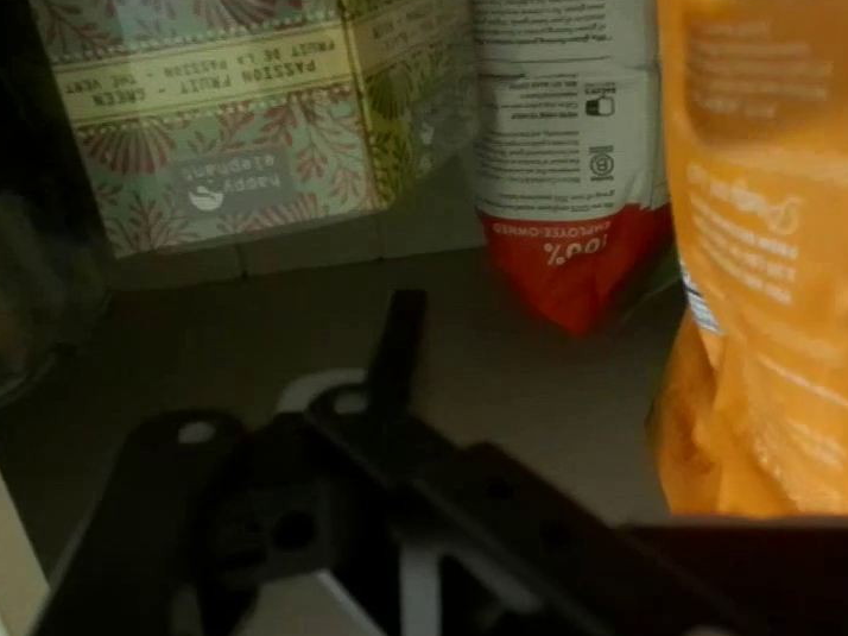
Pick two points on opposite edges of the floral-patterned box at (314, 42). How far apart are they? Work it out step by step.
Physical size ≈ 12.4 cm
Edge pixels: (56, 82), (468, 19)
Apparent size = sqrt((468 - 56)^2 + (82 - 19)^2) = 417 px
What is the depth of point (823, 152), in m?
0.145
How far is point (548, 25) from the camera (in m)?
0.297
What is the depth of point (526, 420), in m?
0.353
